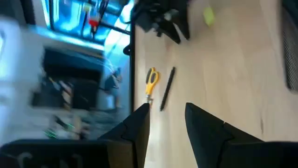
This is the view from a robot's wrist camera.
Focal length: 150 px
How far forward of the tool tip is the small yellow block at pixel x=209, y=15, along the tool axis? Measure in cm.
31.6cm

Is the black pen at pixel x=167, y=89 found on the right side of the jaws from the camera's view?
yes

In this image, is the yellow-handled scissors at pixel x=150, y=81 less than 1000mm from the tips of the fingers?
yes

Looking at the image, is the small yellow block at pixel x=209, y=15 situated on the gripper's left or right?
right

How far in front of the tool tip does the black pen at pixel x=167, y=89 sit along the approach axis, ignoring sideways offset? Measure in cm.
33.7cm

